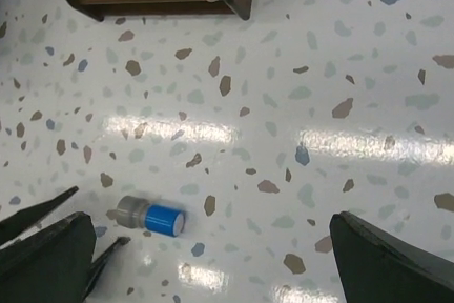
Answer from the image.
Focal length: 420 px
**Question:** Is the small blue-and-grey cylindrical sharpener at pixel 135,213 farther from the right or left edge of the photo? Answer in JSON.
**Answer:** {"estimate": "right"}

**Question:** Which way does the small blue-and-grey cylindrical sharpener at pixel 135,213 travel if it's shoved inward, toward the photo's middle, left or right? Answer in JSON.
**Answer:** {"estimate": "right"}

